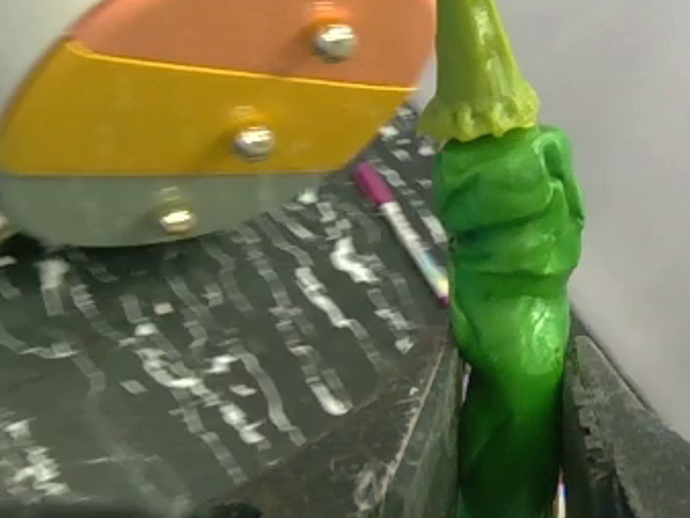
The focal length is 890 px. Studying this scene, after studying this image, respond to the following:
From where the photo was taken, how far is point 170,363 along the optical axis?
539 mm

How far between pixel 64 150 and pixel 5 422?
0.451ft

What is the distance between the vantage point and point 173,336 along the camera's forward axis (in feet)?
1.80

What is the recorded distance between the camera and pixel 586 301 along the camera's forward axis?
88.8 cm

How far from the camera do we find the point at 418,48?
490mm

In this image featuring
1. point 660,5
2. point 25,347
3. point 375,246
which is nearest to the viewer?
point 25,347

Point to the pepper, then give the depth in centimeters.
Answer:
(510, 226), 12.5 centimeters

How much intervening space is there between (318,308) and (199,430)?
0.14 metres

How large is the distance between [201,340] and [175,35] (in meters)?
0.22

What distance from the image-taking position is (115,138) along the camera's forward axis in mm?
432

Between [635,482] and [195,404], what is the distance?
0.47 meters

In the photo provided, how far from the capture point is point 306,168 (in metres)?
0.55

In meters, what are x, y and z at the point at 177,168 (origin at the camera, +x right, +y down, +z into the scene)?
(-0.083, -0.046, 0.477)

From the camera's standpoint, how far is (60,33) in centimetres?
37.4

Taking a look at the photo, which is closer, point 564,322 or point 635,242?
point 564,322

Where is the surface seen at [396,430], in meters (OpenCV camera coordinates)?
(0.006, 0.019, 0.099)

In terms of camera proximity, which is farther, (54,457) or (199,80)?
(54,457)

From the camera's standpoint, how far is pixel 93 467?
1.559 feet
